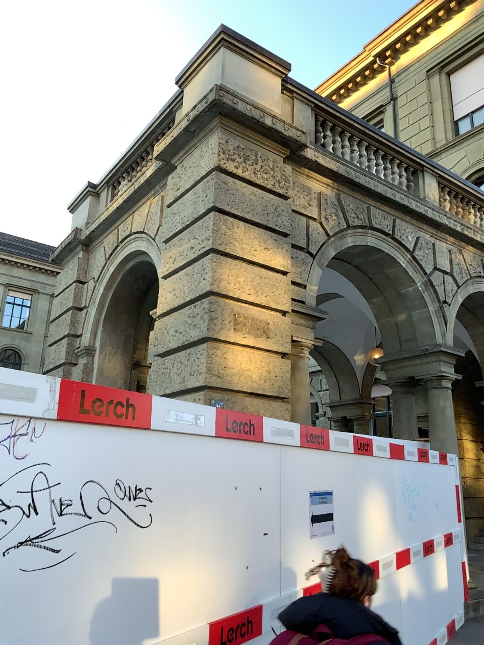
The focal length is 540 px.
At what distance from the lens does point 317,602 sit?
187cm

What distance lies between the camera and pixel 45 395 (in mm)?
1884

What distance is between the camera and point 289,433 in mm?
3471

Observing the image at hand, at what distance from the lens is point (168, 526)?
2.38 metres

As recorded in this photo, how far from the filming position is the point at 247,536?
9.62 feet

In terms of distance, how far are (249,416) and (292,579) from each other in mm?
1070

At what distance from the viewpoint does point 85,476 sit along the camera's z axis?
6.64 feet

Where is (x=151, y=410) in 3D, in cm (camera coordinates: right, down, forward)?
(-40, 42, 238)

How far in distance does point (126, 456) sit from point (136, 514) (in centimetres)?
24

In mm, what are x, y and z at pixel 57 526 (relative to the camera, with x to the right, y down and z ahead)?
(-641, 739, 1883)

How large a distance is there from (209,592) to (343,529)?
6.07 ft

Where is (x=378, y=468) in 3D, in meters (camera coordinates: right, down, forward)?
(1.23, 1.37, 4.81)

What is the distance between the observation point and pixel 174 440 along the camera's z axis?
2490 mm

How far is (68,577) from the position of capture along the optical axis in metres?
1.88

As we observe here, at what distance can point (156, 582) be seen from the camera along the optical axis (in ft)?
7.40
